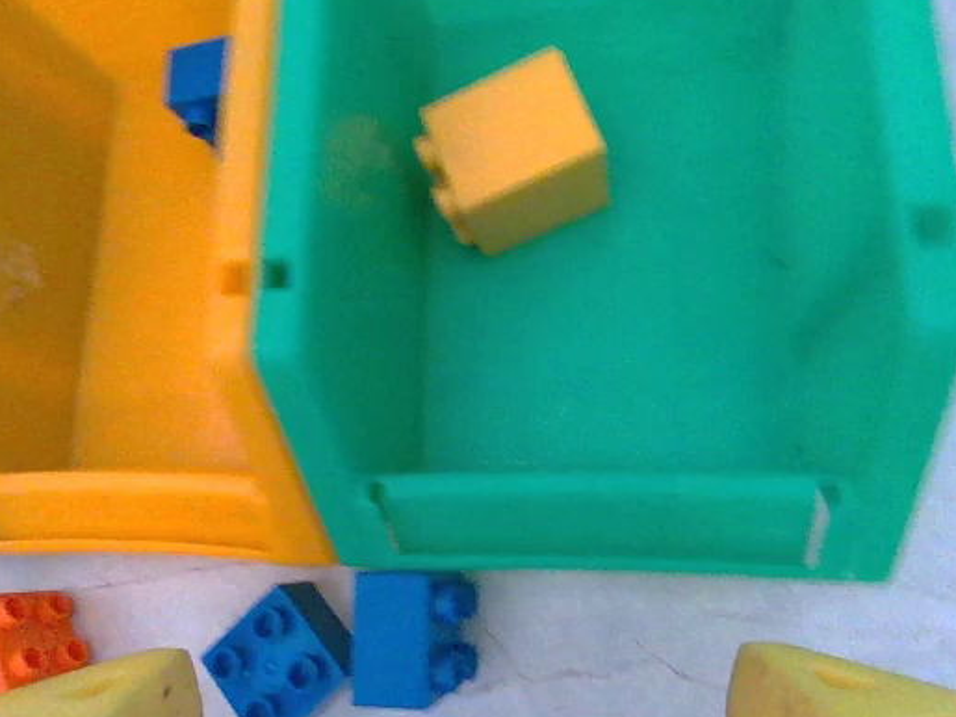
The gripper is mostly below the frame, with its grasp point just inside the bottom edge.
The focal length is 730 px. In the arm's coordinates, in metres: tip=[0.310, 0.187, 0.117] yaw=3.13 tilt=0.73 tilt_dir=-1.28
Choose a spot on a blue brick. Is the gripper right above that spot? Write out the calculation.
Blue brick: at (283, 658)
Going straight down, the gripper lands at: (565, 628)
Offset right in the picture ≈ -0.072 m
Offset up in the picture ≈ -0.007 m
Picture right, in the arm's axes = (cos(yaw), sin(yaw)) = (cos(3.13), sin(3.13)) = (-1.000, 0.012)
Picture up, in the arm's axes = (-sin(yaw), cos(yaw)) = (-0.012, -1.000)
Move = offset right × picture right + offset up × picture up = -0.072 × (-1.000, 0.012) + (-0.007) × (-0.012, -1.000) = (0.072, 0.006) m
Target = tip + move = (0.310, 0.187) + (0.072, 0.006) = (0.382, 0.193) m
Distance to move = √(0.072² + 0.006²) = 0.072 m
Lined up (within 0.02 m)? 0.072 ≥ 0.02, so no
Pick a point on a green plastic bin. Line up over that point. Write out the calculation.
Green plastic bin: at (700, 379)
Going straight down, the gripper lands at: (565, 628)
Offset right in the picture ≈ 0.039 m
Offset up in the picture ≈ 0.063 m
Picture right, in the arm's axes = (cos(yaw), sin(yaw)) = (cos(3.13), sin(3.13)) = (-1.000, 0.012)
Picture up, in the arm's axes = (-sin(yaw), cos(yaw)) = (-0.012, -1.000)
Move = offset right × picture right + offset up × picture up = 0.039 × (-1.000, 0.012) + 0.063 × (-0.012, -1.000) = (-0.040, -0.063) m
Target = tip + move = (0.310, 0.187) + (-0.040, -0.063) = (0.270, 0.124) m
Distance to move = √((-0.040)² + (-0.063)²) = 0.075 m
Lined up before the move (within 0.02 m)? 0.075 ≥ 0.02, so no
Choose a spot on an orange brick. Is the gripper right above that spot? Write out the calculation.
Orange brick: at (10, 639)
Going straight down, the gripper lands at: (565, 628)
Offset right in the picture ≈ -0.157 m
Offset up in the picture ≈ -0.002 m
Picture right, in the arm's axes = (cos(yaw), sin(yaw)) = (cos(3.13), sin(3.13)) = (-1.000, 0.012)
Picture up, in the arm's axes = (-sin(yaw), cos(yaw)) = (-0.012, -1.000)
Move = offset right × picture right + offset up × picture up = -0.157 × (-1.000, 0.012) + (-0.002) × (-0.012, -1.000) = (0.157, 0.000) m
Target = tip + move = (0.310, 0.187) + (0.157, 0.000) = (0.467, 0.187) m
Distance to move = √(0.157² + 0.000²) = 0.157 m
Lined up (within 0.02 m)? 0.157 ≥ 0.02, so no
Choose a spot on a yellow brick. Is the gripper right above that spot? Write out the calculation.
Yellow brick: at (515, 151)
Going straight down, the gripper lands at: (565, 628)
Offset right in the picture ≈ -0.001 m
Offset up in the picture ≈ 0.117 m
Picture right, in the arm's axes = (cos(yaw), sin(yaw)) = (cos(3.13), sin(3.13)) = (-1.000, 0.012)
Picture up, in the arm's axes = (-sin(yaw), cos(yaw)) = (-0.012, -1.000)
Move = offset right × picture right + offset up × picture up = -0.001 × (-1.000, 0.012) + 0.117 × (-0.012, -1.000) = (0.000, -0.117) m
Target = tip + move = (0.310, 0.187) + (0.000, -0.117) = (0.310, 0.070) m
Distance to move = √(0.000² + (-0.117)²) = 0.117 m
Lined up (within 0.02 m)? 0.117 ≥ 0.02, so no
